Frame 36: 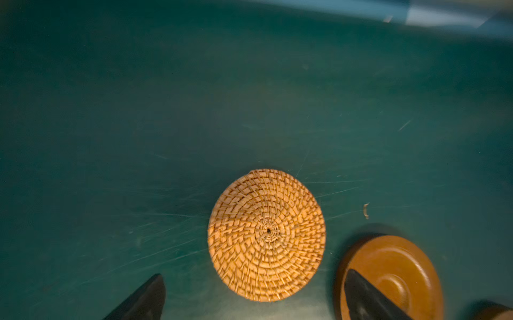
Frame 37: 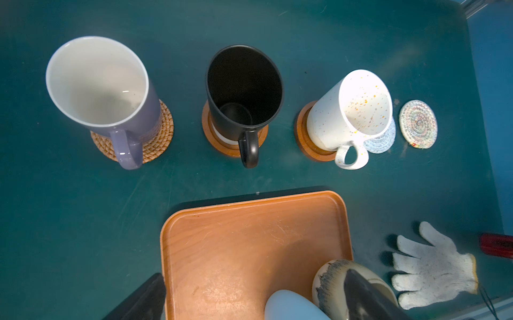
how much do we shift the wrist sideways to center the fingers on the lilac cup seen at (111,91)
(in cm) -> left by 18
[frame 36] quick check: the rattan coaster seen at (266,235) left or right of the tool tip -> right
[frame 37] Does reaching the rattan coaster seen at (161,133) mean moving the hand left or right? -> left
